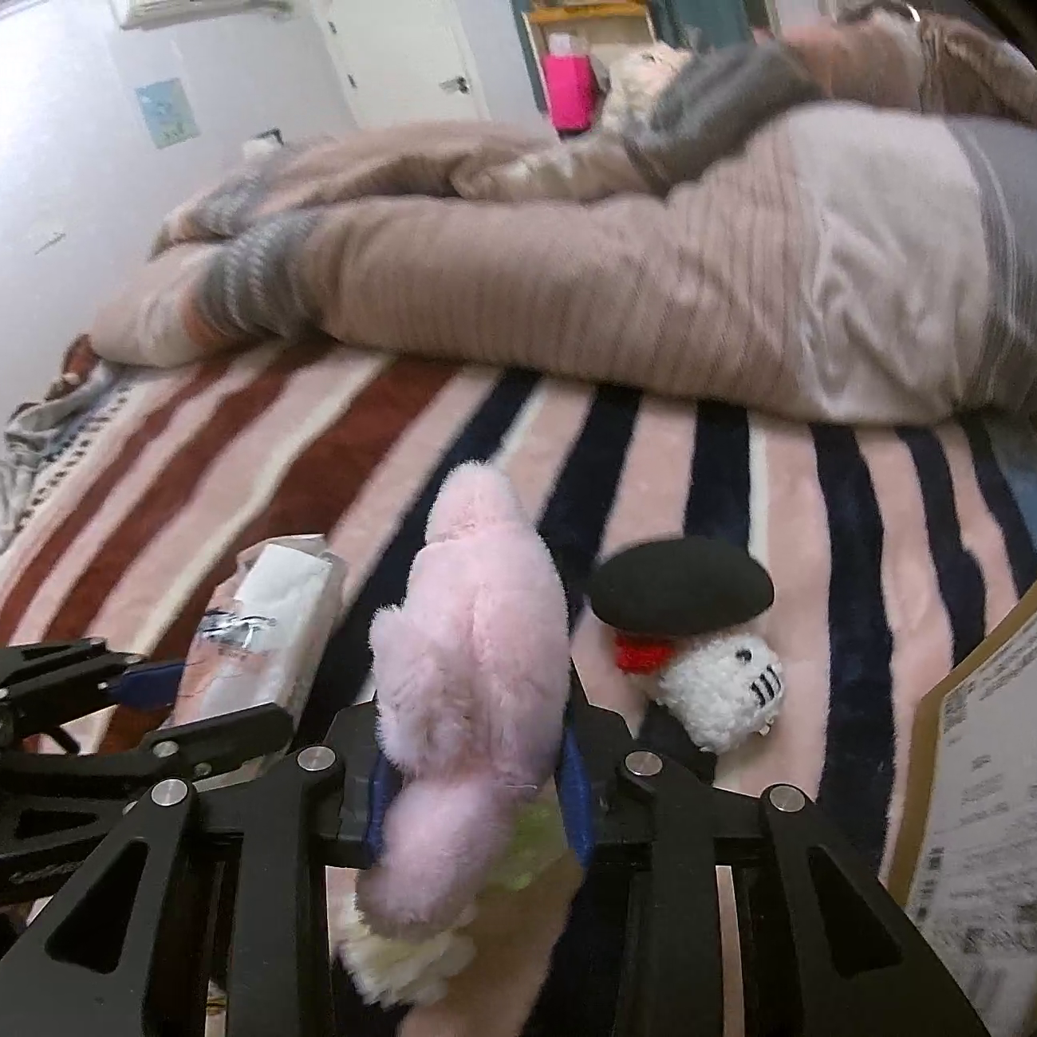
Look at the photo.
gripper opening for the pink plush	4 centimetres
range to the pink plush	9 centimetres
